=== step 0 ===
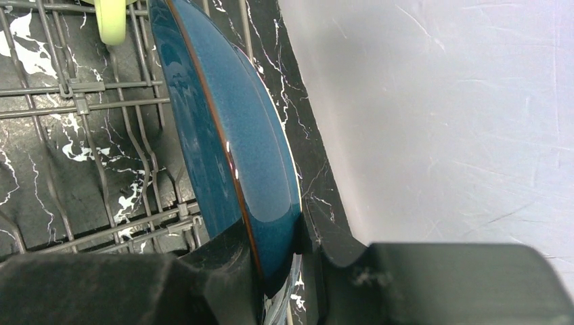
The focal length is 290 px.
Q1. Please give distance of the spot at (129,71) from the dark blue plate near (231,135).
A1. 199 millimeters

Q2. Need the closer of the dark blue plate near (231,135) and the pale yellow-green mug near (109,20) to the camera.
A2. the dark blue plate

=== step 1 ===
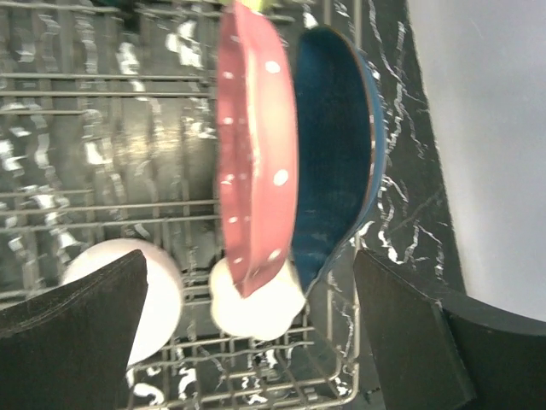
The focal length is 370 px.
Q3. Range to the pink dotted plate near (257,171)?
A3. 170 millimeters

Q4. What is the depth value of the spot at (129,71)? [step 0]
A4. 243 millimeters

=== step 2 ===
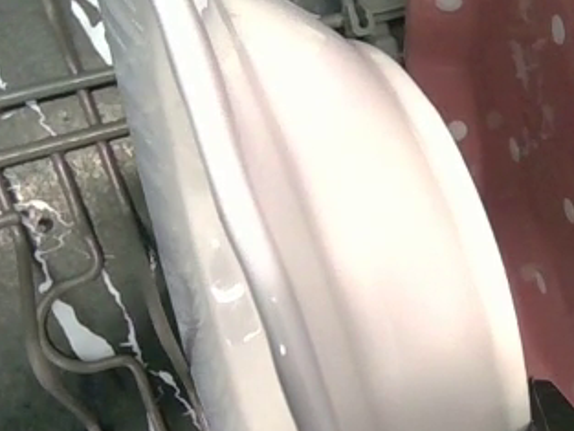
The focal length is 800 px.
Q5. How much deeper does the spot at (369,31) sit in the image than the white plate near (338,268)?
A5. 150 millimeters

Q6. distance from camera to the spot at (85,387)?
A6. 249 millimeters

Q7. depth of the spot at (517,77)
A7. 198 millimeters

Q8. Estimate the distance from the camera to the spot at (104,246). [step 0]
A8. 242 millimeters

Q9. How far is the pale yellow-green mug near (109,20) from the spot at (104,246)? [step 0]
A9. 175 millimeters

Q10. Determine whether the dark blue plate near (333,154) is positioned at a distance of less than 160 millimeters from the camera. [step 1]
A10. no

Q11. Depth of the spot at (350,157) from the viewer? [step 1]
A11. 245 millimeters

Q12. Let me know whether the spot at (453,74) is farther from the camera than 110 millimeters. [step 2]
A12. yes

